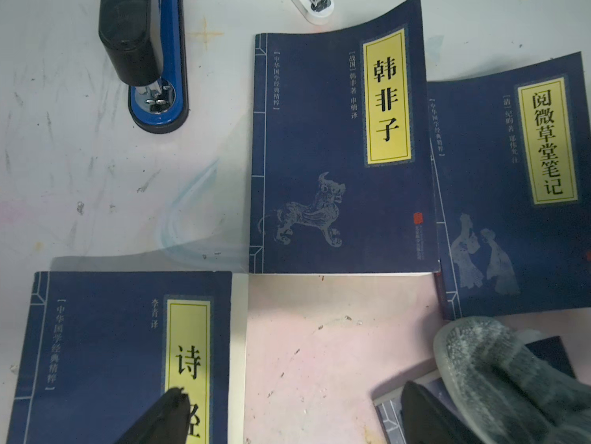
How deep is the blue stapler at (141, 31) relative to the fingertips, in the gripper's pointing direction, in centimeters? Something like 11.6 centimeters.
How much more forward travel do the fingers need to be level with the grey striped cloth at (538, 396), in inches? Approximately 1.4 inches.
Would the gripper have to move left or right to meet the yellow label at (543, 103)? Right!
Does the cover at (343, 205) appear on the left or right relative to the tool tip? Right, I think.
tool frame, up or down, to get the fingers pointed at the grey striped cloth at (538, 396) Shift down.
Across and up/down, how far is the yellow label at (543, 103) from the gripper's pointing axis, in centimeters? The gripper should go 20.0 centimeters right and 8.3 centimeters up.
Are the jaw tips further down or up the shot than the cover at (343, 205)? The jaw tips are further down in the shot.
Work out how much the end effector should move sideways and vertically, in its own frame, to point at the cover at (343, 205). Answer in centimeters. In the gripper's own frame, pointing the fingers straight at the cover at (343, 205) calls for a shift of 3.5 centimeters right and 2.3 centimeters up.
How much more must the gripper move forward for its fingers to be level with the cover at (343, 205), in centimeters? Still 11.5 centimeters.
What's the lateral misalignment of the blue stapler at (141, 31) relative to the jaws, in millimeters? Around 84 millimeters left.
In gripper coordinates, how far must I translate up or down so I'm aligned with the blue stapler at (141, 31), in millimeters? The gripper's vertical error to the blue stapler at (141, 31), expressed in its own frame, is 118 millimeters up.
